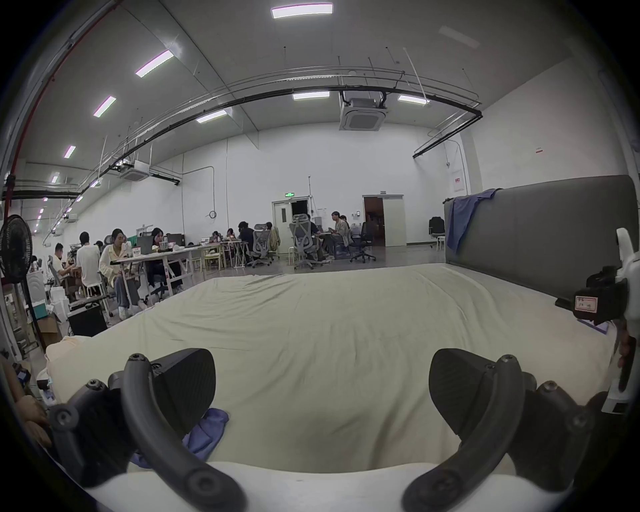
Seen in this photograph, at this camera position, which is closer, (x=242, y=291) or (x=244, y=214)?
(x=242, y=291)

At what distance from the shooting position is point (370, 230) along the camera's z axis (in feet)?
14.92

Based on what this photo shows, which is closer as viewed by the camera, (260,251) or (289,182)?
(260,251)

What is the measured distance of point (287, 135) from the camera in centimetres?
663.8

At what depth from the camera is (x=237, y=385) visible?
32.9cm

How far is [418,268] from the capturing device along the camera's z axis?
4.173ft

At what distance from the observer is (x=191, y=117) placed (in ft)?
9.31

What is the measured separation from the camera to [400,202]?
6.96m

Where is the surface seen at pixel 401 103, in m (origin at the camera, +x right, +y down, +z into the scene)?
(2.884, -5.410, 4.886)

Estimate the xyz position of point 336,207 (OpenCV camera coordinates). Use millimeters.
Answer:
(601, -1852, 7053)

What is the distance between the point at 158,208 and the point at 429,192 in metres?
12.69

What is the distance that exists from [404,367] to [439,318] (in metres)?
0.28

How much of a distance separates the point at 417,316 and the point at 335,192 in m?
6.91

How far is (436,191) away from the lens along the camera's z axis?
22.332 ft

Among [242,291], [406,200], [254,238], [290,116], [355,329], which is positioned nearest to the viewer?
[355,329]

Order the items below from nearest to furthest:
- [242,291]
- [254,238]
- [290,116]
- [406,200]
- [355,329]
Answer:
[355,329] → [242,291] → [254,238] → [290,116] → [406,200]

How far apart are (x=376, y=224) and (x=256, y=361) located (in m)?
7.47

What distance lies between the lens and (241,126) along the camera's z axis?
5.02 metres

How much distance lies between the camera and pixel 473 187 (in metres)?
5.44

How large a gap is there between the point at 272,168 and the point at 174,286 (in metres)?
6.07

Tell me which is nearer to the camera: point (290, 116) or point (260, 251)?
point (260, 251)

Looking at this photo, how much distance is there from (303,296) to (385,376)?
612 mm

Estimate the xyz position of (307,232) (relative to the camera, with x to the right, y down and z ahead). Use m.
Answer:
(-0.277, -0.511, 3.957)
